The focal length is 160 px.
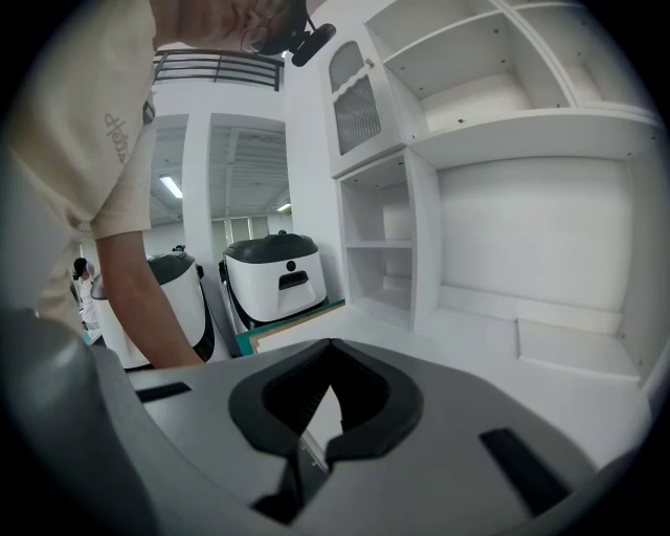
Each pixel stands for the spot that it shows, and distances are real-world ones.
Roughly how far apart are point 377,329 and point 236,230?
672.2cm

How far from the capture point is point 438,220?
17.98 inches

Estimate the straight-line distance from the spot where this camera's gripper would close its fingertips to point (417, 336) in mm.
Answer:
401

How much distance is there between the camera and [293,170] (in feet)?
4.361

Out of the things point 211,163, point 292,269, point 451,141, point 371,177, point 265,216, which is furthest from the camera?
point 265,216

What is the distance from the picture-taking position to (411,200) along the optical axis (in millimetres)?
351

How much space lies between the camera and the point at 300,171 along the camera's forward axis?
4.001 feet

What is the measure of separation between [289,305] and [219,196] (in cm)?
425.9

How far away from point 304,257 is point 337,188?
0.403 metres

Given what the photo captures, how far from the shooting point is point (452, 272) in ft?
1.634

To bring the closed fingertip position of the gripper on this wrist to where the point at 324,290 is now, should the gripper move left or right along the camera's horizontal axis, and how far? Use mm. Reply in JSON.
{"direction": "left", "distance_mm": 54}

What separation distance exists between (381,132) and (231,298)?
3.241ft

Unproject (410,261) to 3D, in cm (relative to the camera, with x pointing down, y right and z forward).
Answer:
(-1.7, 32.6, 63.4)

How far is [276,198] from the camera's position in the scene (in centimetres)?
469.9

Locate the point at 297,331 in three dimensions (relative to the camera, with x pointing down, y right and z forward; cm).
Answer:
(21.6, -11.8, 48.7)

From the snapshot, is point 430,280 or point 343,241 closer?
point 430,280

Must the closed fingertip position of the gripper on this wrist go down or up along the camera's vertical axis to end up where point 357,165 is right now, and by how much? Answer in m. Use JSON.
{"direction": "up", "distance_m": 0.364}

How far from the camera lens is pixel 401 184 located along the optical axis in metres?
0.587

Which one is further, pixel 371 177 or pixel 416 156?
pixel 371 177

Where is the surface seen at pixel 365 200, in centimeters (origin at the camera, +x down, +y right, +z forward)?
(-26.9, 13.2, 62.4)

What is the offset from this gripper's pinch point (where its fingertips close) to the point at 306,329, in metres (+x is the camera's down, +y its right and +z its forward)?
(0.158, -0.085, 0.389)

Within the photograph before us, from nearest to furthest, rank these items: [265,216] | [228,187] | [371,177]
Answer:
[371,177]
[228,187]
[265,216]

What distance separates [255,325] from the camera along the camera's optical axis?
706mm

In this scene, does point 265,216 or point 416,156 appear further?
point 265,216

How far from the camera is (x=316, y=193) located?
42.51 inches

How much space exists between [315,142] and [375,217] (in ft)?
2.639

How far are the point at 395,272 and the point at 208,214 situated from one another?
1453 mm
